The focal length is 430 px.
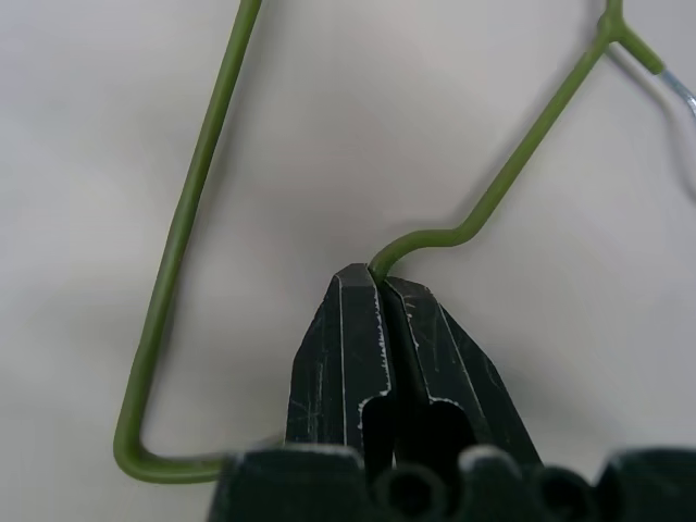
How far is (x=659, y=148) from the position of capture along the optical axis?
0.421ft

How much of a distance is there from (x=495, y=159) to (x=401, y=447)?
0.079 m

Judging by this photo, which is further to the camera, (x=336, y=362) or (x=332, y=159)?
(x=332, y=159)

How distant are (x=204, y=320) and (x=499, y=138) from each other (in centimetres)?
8.7

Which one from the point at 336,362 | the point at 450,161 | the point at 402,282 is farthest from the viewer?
the point at 450,161

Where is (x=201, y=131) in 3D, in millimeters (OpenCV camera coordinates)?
(-32, -29, 95)

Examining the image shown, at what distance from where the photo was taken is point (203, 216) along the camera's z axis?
0.313ft

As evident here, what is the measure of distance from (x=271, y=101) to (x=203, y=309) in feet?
0.165

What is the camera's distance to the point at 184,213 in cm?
9.4

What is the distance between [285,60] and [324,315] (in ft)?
0.212

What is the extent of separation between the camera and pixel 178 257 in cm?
9.3

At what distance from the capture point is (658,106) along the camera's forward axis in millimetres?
128

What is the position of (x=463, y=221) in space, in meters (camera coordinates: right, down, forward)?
(0.030, -0.010, 0.109)

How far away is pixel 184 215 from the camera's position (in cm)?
9.4

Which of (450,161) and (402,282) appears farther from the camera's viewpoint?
(450,161)

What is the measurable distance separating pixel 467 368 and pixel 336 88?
7.4 cm

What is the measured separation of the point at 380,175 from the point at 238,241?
0.038 metres

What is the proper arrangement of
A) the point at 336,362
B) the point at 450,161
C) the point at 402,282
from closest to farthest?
the point at 336,362 < the point at 402,282 < the point at 450,161

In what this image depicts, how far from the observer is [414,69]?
11.1 centimetres

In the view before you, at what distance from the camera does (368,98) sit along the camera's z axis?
0.353ft

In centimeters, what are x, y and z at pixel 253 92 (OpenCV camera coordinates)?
(-2.1, -3.9, 9.9)

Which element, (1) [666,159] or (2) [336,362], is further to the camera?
(1) [666,159]

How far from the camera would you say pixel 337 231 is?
104 mm
